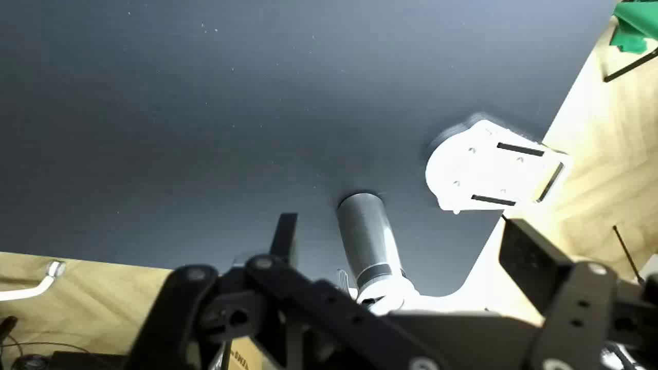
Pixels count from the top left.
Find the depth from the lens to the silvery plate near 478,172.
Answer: Approximately 711 mm.
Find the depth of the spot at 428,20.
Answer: Approximately 584 mm.
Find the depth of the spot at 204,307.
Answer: Approximately 97 mm.
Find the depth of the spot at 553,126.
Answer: Approximately 1561 mm.
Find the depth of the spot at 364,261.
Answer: Approximately 578 mm.
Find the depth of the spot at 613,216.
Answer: Approximately 1835 mm.
